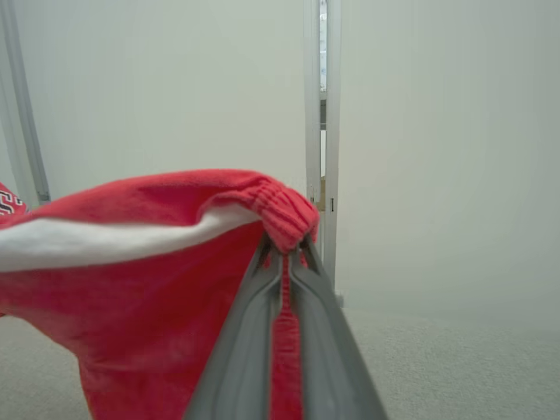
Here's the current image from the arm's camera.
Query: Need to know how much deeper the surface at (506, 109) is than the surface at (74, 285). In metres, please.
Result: about 0.469 metres
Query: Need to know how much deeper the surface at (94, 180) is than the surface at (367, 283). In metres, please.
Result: about 0.176 metres
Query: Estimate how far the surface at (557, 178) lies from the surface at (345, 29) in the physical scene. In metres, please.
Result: about 0.547 metres
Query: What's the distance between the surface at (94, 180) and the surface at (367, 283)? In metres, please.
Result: about 0.910 metres
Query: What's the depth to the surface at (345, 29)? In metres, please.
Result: about 0.641 metres
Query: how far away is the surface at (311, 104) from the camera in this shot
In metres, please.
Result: about 0.698 metres
